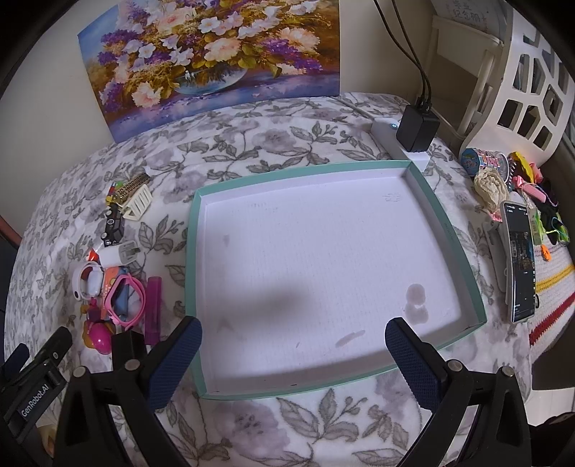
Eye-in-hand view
straight-line distance the bare tray located at (446, 230) to the point at (221, 300)	0.264 metres
the point at (275, 283) camera distance	0.217 metres
far object the point at (221, 300) vs the point at (199, 73)	the point at (199, 73)
viewer distance to the point at (258, 201)	0.263 metres
Euclidean the point at (258, 201)–the point at (176, 234)	0.113 metres
the point at (230, 294) range from camera	0.214 metres
